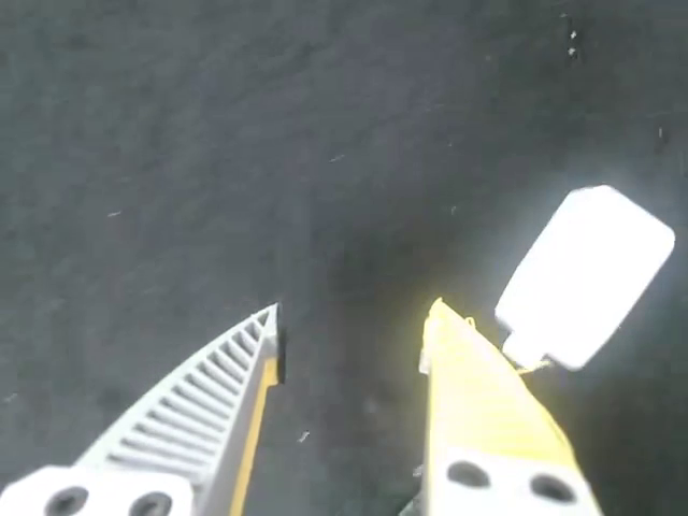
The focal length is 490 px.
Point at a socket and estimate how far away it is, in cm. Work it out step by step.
Position in the image: (586, 274)
Endpoints: (519, 366), (633, 203)
Apparent size = √((633 - 519)² + (366 - 203)²) = 199 px
True size ≈ 6.3 cm
Distance = focal length × true size / apparent size = 490 × 6.3 / 199 = 15.5 cm
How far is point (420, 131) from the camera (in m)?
0.17
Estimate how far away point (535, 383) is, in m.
0.17
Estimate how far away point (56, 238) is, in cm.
16.2
